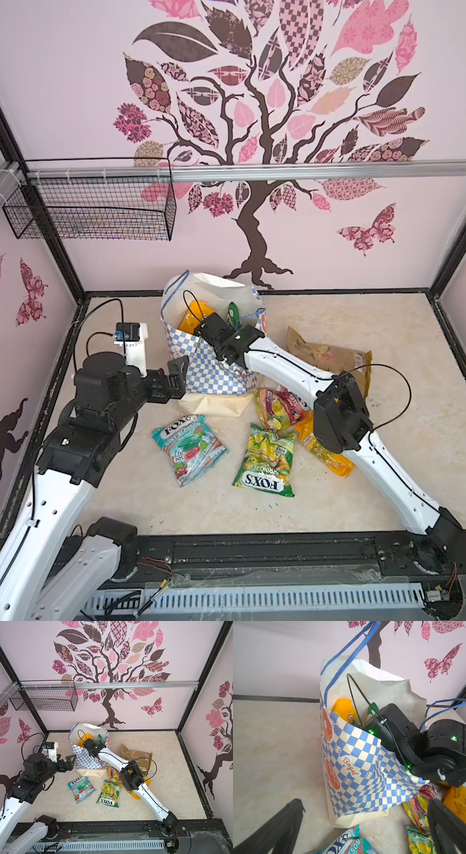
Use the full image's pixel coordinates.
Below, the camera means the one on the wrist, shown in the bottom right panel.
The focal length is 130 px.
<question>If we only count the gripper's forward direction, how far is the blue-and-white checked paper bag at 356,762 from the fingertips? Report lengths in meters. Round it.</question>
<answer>Estimated 0.05 meters.</answer>
